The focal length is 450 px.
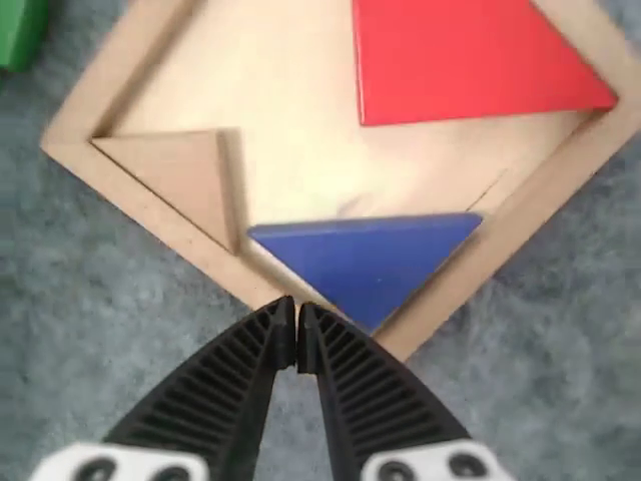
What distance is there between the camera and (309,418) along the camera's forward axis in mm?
161

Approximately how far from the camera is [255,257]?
14.3 cm

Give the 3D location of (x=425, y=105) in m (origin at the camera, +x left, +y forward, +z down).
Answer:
(-0.026, 0.123, -0.037)

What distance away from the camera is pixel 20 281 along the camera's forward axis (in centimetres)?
14.7

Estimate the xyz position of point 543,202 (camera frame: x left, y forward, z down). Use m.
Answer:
(-0.062, 0.133, -0.011)

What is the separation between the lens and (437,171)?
134mm

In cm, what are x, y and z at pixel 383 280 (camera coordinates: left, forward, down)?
(-1.7, 14.0, 1.2)

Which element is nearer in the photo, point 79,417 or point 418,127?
point 418,127

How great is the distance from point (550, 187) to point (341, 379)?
0.272 feet

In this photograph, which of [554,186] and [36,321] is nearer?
[554,186]

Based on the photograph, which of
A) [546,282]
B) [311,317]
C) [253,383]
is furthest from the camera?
[546,282]

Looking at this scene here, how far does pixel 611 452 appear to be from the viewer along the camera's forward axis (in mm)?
164

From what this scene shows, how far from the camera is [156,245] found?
0.14m

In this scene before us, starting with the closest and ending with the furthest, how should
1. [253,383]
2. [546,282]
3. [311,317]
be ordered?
[253,383], [311,317], [546,282]

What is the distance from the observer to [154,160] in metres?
0.13

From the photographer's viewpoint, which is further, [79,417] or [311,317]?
[79,417]

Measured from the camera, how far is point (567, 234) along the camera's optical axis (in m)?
0.14

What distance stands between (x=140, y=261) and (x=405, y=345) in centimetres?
8.9

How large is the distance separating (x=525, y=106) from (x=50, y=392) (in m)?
0.18

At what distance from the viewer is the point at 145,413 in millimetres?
84

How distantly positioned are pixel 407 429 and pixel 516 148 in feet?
0.29

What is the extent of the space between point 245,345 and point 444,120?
0.271 feet

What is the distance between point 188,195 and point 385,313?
70 mm
